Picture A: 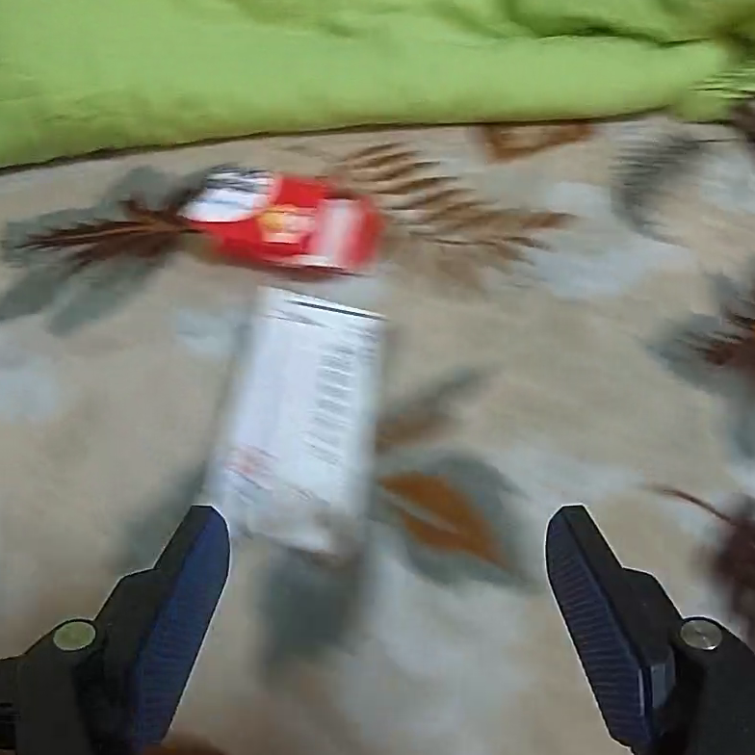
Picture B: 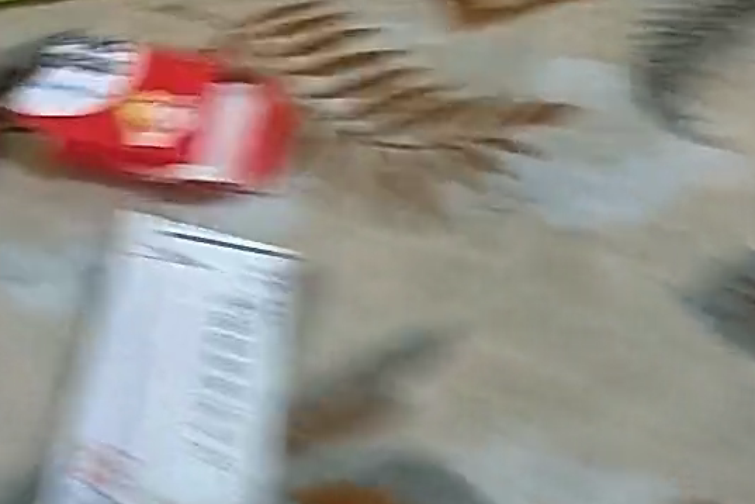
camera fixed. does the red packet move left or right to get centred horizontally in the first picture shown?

right

